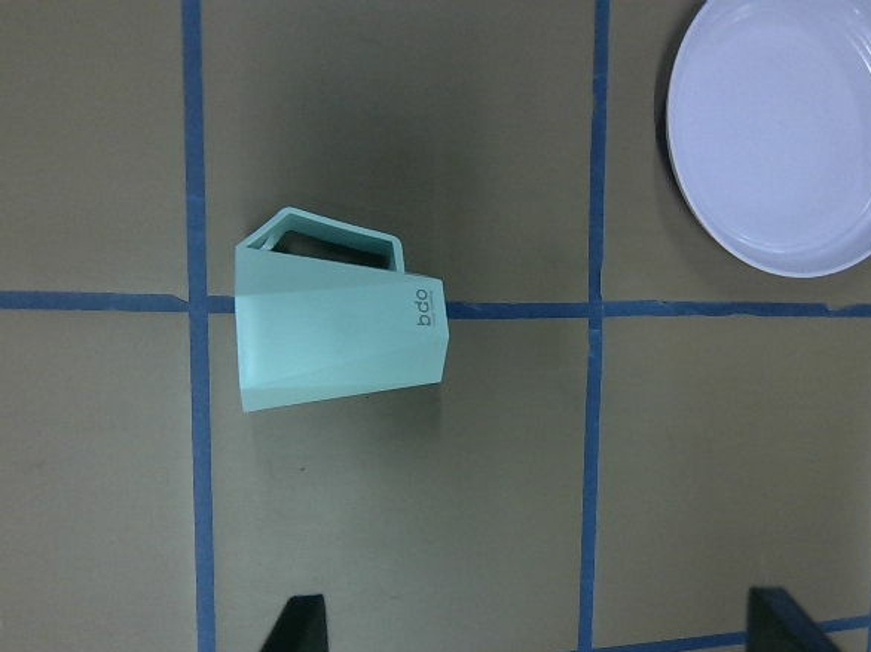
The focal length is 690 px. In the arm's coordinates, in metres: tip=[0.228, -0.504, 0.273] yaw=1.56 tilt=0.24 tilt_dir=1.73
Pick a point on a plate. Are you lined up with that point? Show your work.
Plate: pixel (800, 103)
Spot straight below the gripper: (399, 422)
Offset right in the picture ≈ 0.275 m
Offset up in the picture ≈ 0.202 m
Picture right, in the arm's axes = (cos(yaw), sin(yaw)) = (cos(1.56), sin(1.56)) = (0.011, 1.000)
Picture up, in the arm's axes = (-sin(yaw), cos(yaw)) = (-1.000, 0.011)
Move = offset right · picture right + offset up · picture up = 0.275 · (0.011, 1.000) + 0.202 · (-1.000, 0.011) = (-0.199, 0.277) m
Target = tip + move = (0.228, -0.504) + (-0.199, 0.277) = (0.029, -0.227) m
Distance to move = √((-0.199)² + 0.277²) = 0.341 m
Lined up (within 0.02 m)? 0.341 ≥ 0.02, so no
